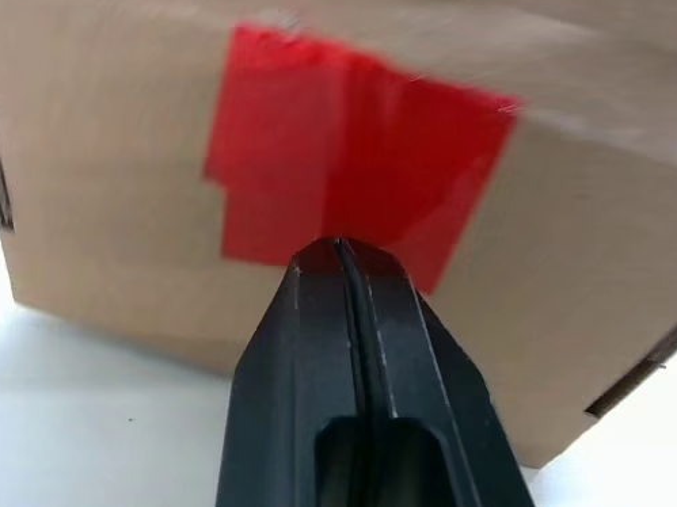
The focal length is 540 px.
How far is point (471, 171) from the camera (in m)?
0.09
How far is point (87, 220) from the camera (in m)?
0.11
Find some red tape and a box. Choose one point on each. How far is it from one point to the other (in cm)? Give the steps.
Red tape: at (334, 141), depth ≈ 8.7 cm
Box: at (102, 22), depth ≈ 8.5 cm
Difference across the image ≈ 4.2 cm
Depth difference = 8.7 - 8.5 = 0.2 cm
Total distance = √(difference across the image² + depth difference²) = √(4.2² + 0.2²) = 4.2 cm
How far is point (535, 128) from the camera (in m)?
0.08
